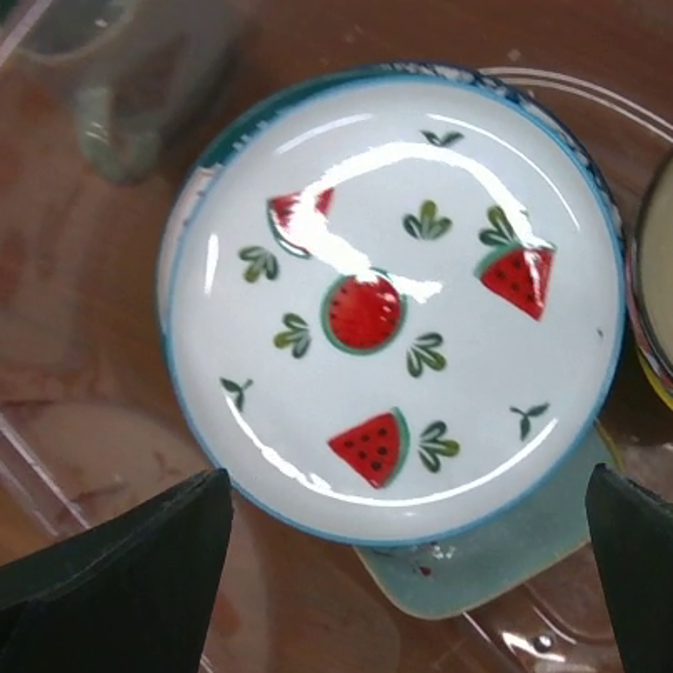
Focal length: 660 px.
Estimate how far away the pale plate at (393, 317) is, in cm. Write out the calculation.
True size ≈ 21.2 cm
Opposite edges: (393, 65), (393, 543)
Apparent size = 543 - 65 = 478 px
Distance from the camera = focal length * true size / apparent size = 660 * 21.2 / 478 = 29.3 cm
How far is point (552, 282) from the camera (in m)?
0.276
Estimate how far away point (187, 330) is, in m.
0.308
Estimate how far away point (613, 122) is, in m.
0.343
